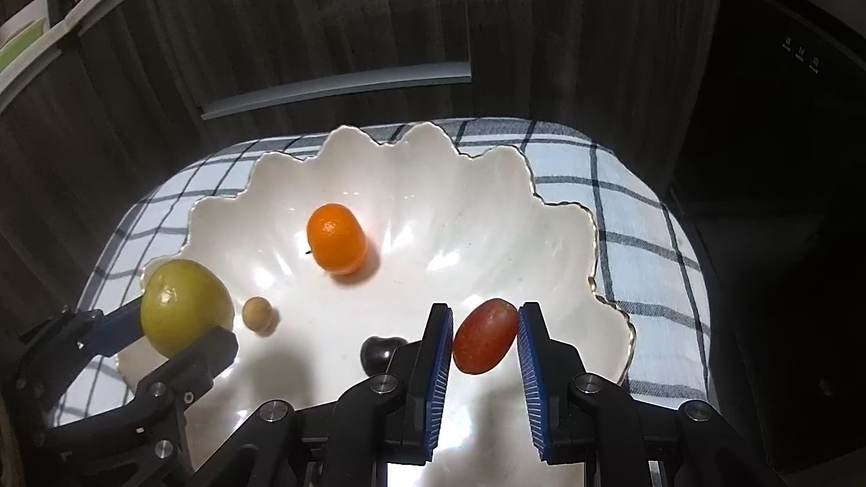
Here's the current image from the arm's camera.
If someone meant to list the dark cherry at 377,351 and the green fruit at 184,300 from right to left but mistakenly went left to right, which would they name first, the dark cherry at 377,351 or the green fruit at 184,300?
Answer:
The green fruit.
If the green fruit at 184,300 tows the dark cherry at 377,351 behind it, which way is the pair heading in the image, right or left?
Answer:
Left.
